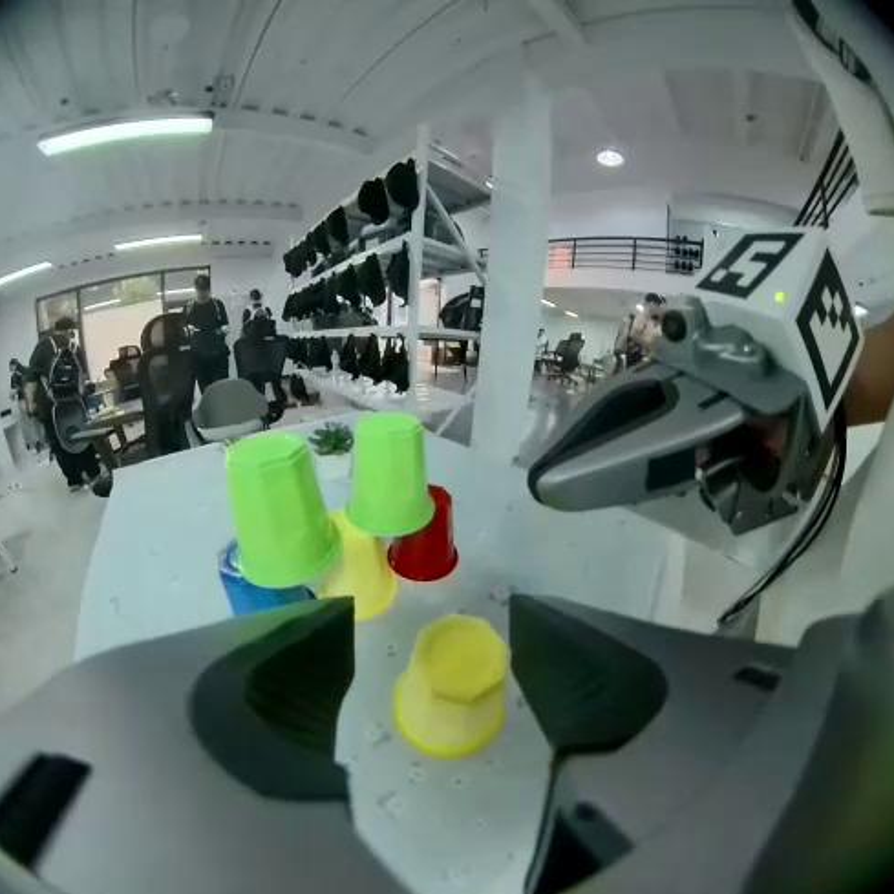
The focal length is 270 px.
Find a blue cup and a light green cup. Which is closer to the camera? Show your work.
Blue cup: at (245, 600), depth ≈ 15.3 cm
Light green cup: at (392, 501), depth ≈ 19.3 cm
Comparison: 15.3 < 19.3
Closer: blue cup
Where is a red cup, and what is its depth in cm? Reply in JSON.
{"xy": [425, 554], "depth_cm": 24.6}
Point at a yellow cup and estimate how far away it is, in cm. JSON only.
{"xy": [364, 576], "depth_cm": 20.3}
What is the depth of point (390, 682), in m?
0.165
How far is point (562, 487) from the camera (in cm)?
12.5
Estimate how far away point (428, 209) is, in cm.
103.1
